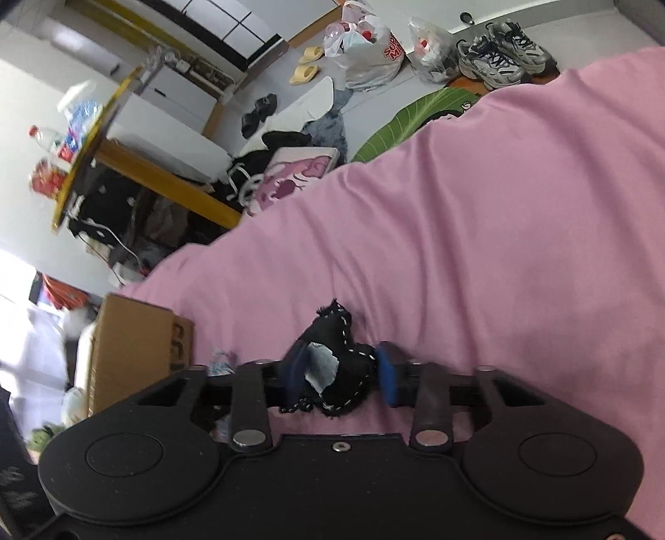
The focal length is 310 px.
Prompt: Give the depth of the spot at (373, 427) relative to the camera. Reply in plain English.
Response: The spot at (373, 427) has a depth from the camera of 130 mm.

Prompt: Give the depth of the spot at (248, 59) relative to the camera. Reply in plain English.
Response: The spot at (248, 59) has a depth from the camera of 2322 mm.

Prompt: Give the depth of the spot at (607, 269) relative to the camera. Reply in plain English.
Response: The spot at (607, 269) has a depth from the camera of 87 mm.

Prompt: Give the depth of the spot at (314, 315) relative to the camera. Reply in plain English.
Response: The spot at (314, 315) has a depth from the camera of 187 mm.

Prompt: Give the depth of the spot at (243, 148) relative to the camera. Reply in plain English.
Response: The spot at (243, 148) has a depth from the camera of 1557 mm.

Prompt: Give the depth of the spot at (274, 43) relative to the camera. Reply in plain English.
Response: The spot at (274, 43) has a depth from the camera of 2173 mm.

